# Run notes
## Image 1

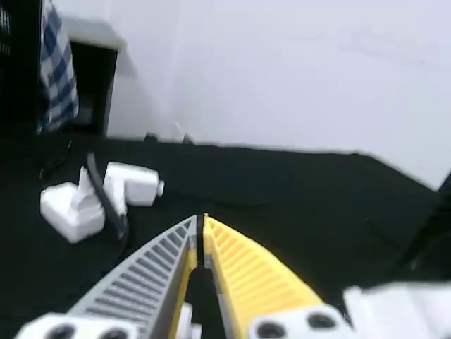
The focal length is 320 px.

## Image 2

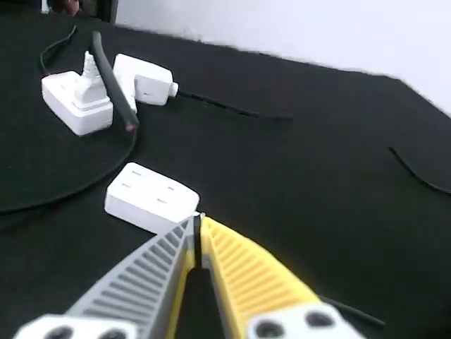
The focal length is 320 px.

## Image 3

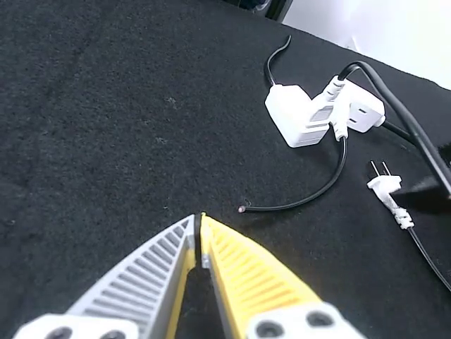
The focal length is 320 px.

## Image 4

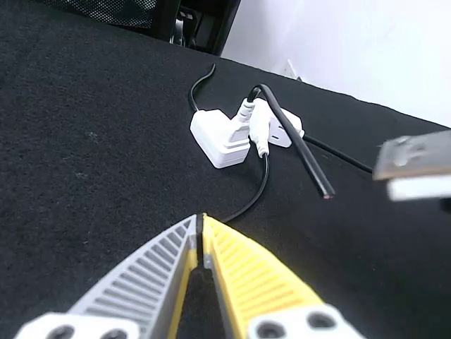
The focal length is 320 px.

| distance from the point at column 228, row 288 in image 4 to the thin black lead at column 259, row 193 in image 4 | 14.7 centimetres |
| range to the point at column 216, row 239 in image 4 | 12.6 centimetres |
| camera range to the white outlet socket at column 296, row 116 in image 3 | 22.8 centimetres |
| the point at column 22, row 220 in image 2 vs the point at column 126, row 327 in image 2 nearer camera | the point at column 126, row 327 in image 2 |
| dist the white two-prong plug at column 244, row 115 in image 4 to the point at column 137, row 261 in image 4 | 14.6 centimetres |
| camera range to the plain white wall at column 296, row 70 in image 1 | 95.7 centimetres |
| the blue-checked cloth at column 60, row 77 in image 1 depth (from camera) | 58.9 centimetres |
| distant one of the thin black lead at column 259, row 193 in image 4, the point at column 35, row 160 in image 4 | the thin black lead at column 259, row 193 in image 4 |
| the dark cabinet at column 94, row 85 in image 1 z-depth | 160.6 centimetres |
